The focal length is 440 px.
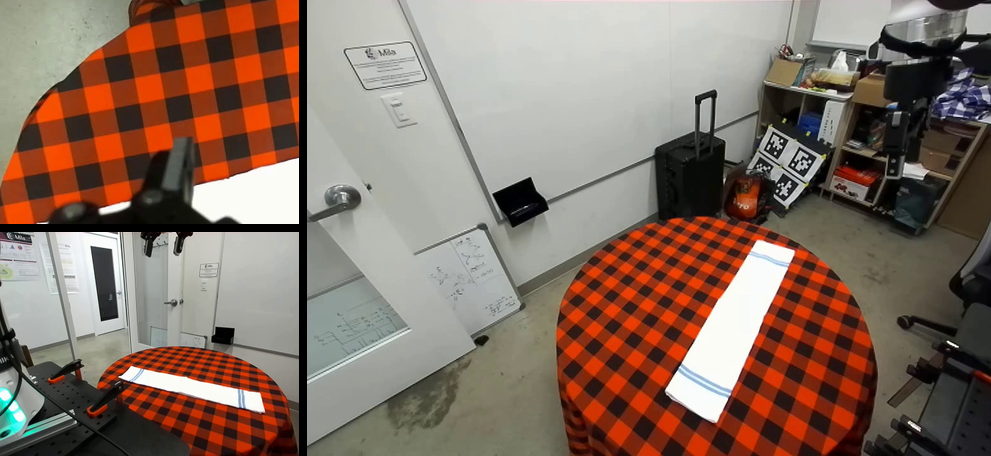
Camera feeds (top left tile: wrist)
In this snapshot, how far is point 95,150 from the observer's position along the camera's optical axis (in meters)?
0.753

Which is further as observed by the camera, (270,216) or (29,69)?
(29,69)

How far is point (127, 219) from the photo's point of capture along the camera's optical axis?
0.118 metres

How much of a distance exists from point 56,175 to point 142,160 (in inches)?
5.72

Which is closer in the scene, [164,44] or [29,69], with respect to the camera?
[164,44]

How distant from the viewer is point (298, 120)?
697 mm

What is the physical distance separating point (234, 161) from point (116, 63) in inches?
9.93

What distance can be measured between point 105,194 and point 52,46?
0.897 metres

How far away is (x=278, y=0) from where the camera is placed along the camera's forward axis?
681mm

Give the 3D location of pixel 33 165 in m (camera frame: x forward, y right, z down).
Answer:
(0.770, -0.187, 0.088)

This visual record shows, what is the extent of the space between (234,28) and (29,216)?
1.519 feet

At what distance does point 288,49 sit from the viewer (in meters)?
0.688

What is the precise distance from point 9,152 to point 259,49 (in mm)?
1146

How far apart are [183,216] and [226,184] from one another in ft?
2.049

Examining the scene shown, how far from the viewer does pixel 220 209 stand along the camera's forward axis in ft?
2.365

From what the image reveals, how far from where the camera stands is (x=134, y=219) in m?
0.116

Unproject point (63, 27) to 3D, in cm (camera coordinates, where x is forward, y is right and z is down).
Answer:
(153.0, -28.1, -28.4)

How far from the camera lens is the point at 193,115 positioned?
2.370 ft

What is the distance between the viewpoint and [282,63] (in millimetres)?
692

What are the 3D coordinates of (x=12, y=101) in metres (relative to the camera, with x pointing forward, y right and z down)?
(1.584, -0.452, -0.036)

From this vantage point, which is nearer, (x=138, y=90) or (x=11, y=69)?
(x=138, y=90)
